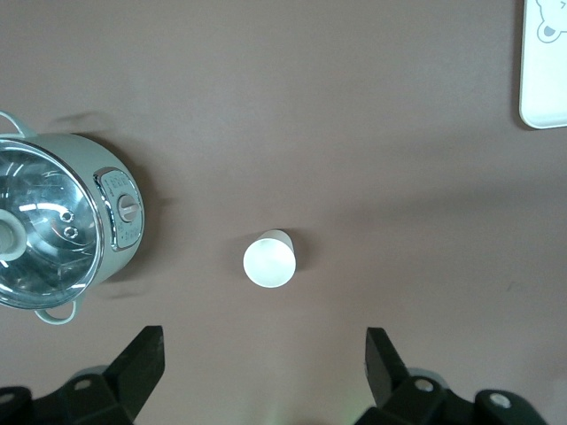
Q: Looking at this photo, what's the depth of pixel x=207, y=237, in m?
A: 0.589m
Q: What depth would a depth sensor at the camera report for pixel x=280, y=408, in m?
A: 0.663m
Q: Could you estimate how far pixel x=24, y=296 is from the camera, in m?
A: 0.498m
